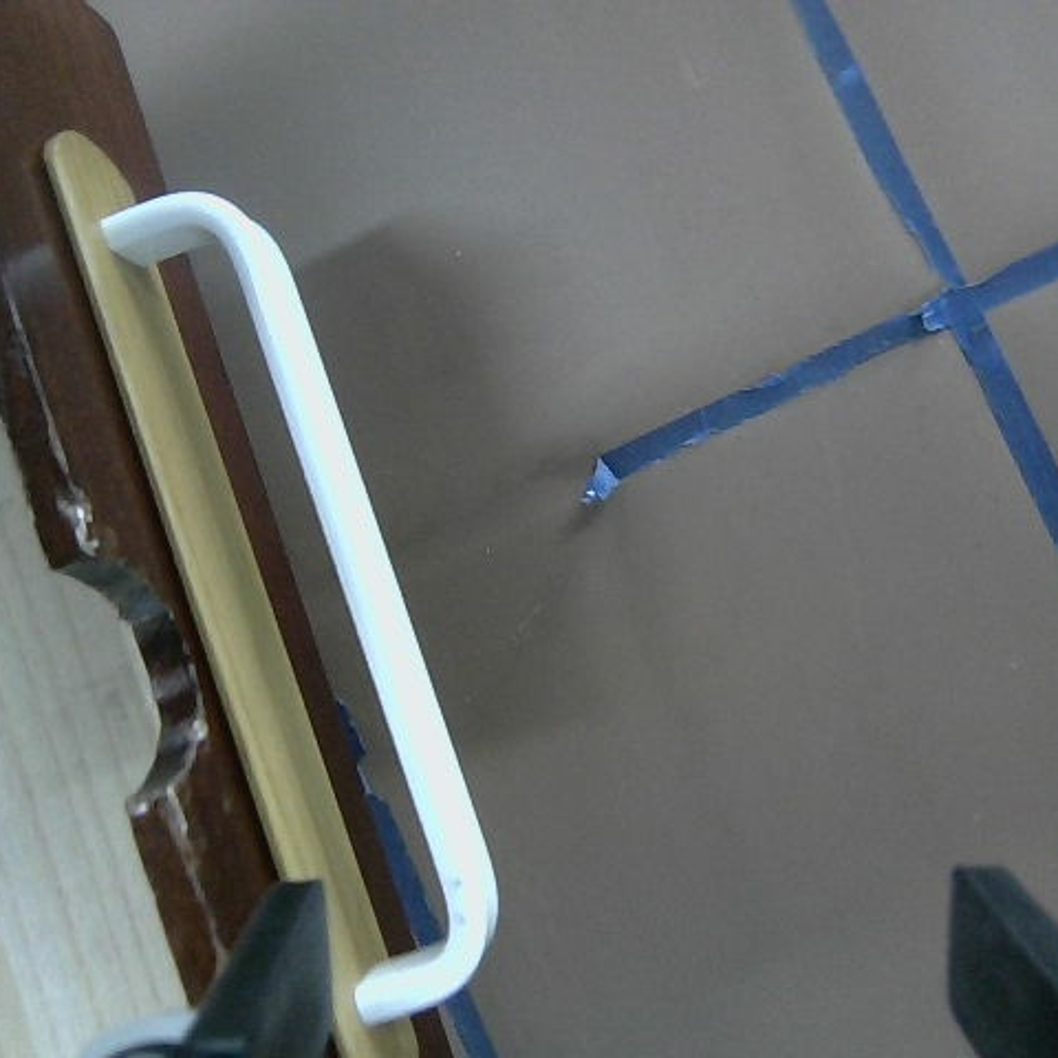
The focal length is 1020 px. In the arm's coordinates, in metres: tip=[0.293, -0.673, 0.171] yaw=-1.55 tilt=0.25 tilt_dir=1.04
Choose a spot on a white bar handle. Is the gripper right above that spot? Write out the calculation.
White bar handle: pixel (166, 225)
Spot straight below the gripper: (709, 730)
Gap right in the picture ~ -0.092 m
Gap up in the picture ~ 0.122 m
Picture right, in the arm's axes = (cos(yaw), sin(yaw)) = (cos(-1.55), sin(-1.55)) = (0.021, -1.000)
Picture up, in the arm's axes = (-sin(yaw), cos(yaw)) = (1.000, 0.021)
Move = gap right * picture right + gap up * picture up = -0.092 * (0.021, -1.000) + 0.122 * (1.000, 0.021) = (0.120, 0.095) m
New position = tip + move = (0.293, -0.673) + (0.120, 0.095) = (0.413, -0.578) m
Length of the move = sqrt(0.120**2 + 0.095**2) = 0.153 m
Lined up (within 0.02 m)? 0.153 >= 0.02, so no
